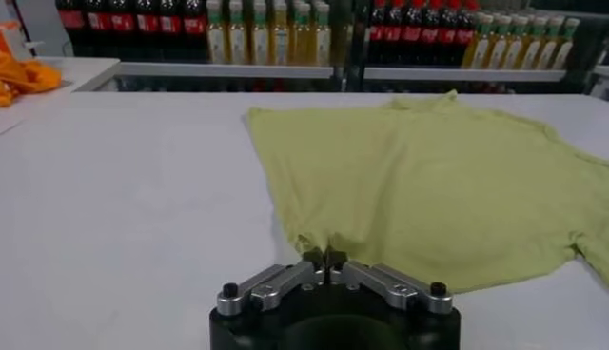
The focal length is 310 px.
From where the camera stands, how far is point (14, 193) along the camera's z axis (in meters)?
0.33

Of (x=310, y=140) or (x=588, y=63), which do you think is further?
(x=588, y=63)

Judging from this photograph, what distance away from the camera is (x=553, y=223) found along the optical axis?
340 millimetres

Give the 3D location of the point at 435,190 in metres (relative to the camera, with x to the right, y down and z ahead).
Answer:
(0.156, 0.013, 0.375)

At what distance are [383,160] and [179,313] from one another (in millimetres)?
310

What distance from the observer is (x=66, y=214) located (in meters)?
0.31

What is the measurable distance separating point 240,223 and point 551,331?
273mm

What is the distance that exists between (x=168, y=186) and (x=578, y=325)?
39.9 cm

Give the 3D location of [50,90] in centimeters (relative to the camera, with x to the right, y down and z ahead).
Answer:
(-48.3, -16.9, 59.1)

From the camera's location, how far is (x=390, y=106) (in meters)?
0.61

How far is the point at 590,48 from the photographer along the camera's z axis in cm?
119.3

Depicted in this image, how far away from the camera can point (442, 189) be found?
37.7cm

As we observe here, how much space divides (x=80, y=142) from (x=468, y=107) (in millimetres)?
684

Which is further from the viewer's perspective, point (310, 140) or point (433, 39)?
point (433, 39)

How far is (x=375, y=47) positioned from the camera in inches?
44.65

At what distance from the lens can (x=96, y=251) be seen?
270 mm

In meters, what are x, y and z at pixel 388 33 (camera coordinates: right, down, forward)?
(0.299, -0.520, 1.112)

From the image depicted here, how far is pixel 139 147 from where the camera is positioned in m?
0.43

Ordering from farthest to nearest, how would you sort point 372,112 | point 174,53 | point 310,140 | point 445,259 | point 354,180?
point 174,53 > point 372,112 > point 310,140 > point 354,180 > point 445,259

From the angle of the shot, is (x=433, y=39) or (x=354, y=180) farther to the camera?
(x=433, y=39)

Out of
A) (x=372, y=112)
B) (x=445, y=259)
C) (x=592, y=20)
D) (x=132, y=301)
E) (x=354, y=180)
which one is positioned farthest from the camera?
(x=592, y=20)

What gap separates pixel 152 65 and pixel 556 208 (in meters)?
1.10

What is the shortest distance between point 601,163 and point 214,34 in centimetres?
102.9
